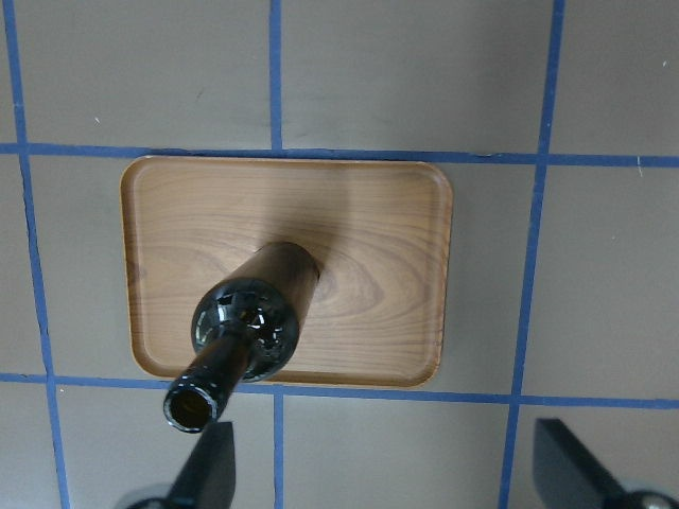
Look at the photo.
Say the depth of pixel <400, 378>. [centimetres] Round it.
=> Estimated at 49 centimetres.
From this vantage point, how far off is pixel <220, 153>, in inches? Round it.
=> 18 inches.
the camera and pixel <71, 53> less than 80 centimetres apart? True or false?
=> true
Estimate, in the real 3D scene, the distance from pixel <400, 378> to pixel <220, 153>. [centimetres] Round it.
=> roughly 28 centimetres
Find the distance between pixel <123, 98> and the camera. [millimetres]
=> It's about 449 millimetres away.
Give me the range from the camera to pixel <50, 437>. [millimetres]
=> Its depth is about 532 millimetres.
